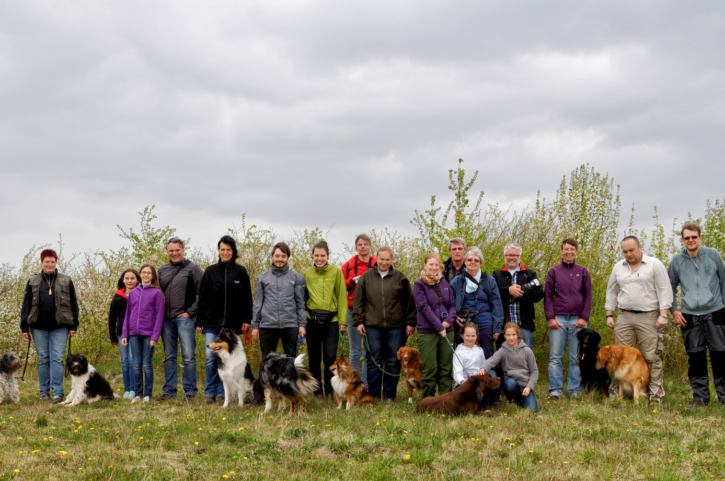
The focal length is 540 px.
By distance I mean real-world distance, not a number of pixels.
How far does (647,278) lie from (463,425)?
309cm

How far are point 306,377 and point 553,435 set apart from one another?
111 inches

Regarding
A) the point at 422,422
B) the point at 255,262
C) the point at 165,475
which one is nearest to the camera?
the point at 165,475

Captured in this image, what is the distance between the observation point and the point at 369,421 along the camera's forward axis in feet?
18.9

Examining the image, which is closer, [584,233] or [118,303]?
[118,303]

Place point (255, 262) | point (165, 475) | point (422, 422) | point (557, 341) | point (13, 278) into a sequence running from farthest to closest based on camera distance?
point (13, 278), point (255, 262), point (557, 341), point (422, 422), point (165, 475)

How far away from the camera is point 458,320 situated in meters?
6.68

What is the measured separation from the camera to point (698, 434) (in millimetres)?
5041

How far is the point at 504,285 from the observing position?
7.33m

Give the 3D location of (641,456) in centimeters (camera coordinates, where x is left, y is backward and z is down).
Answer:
(-231, -440, 179)

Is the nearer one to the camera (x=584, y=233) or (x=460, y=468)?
(x=460, y=468)

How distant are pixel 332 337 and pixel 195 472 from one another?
10.3 ft

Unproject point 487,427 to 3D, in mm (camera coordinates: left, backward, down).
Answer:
(-1270, -5432, 1897)

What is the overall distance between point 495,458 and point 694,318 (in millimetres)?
3666

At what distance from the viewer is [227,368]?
7.02 meters

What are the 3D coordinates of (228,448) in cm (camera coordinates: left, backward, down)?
(118, -483, 184)

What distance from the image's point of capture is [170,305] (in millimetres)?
7607

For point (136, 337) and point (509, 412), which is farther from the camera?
point (136, 337)

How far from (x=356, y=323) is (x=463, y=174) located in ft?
14.7

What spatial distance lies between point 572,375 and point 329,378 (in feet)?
11.1

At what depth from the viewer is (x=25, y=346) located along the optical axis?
14634 mm

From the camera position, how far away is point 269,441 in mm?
4990

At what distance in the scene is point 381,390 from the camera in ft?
23.9
